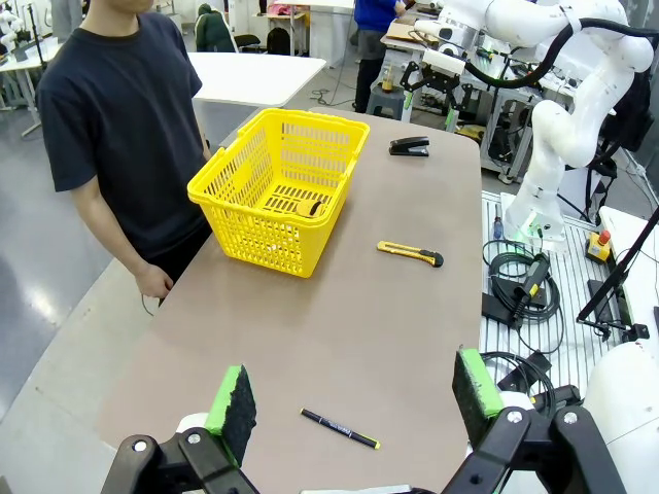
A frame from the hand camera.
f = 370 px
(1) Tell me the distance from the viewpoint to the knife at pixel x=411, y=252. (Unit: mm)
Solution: ~780 mm
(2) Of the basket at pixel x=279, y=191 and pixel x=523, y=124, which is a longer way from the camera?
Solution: pixel x=523, y=124
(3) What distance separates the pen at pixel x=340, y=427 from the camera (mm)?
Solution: ~526 mm
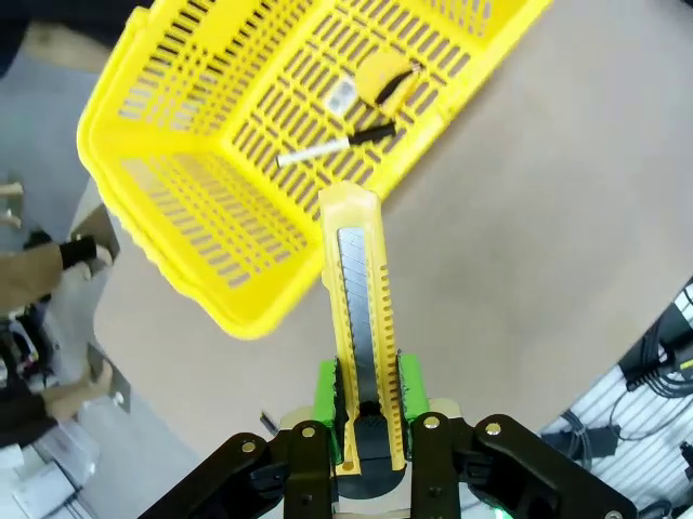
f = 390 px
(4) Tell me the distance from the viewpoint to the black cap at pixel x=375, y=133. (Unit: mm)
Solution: ~387 mm
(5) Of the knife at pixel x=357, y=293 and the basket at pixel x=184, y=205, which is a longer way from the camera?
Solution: the basket
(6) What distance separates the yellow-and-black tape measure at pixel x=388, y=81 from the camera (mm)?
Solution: ~361 mm
